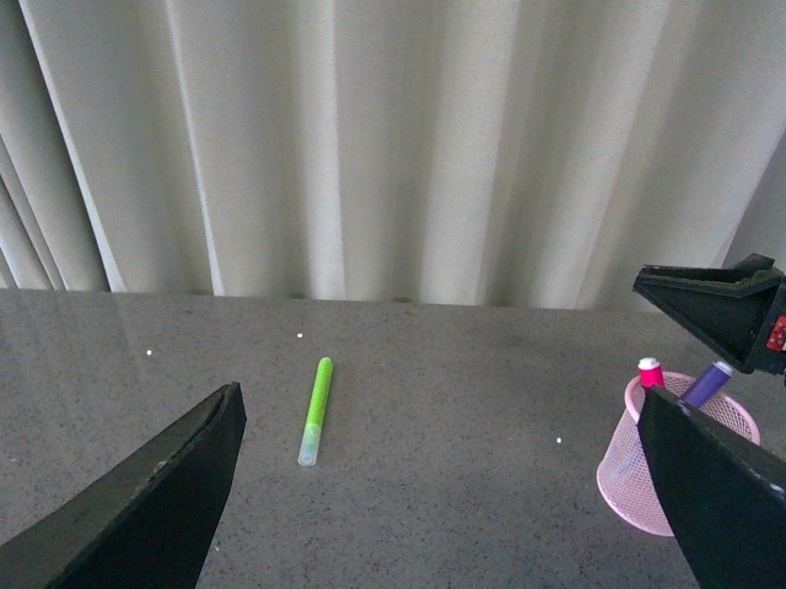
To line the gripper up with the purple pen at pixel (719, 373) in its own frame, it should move 23.8 cm to the right and 16.1 cm down.
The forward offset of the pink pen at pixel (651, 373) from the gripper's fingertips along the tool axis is 20.8 cm.
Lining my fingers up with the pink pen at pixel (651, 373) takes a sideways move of 18.3 cm to the right.
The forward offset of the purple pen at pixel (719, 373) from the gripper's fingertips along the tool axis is 21.2 cm.
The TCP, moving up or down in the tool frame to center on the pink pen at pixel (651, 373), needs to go 15.8 cm down.
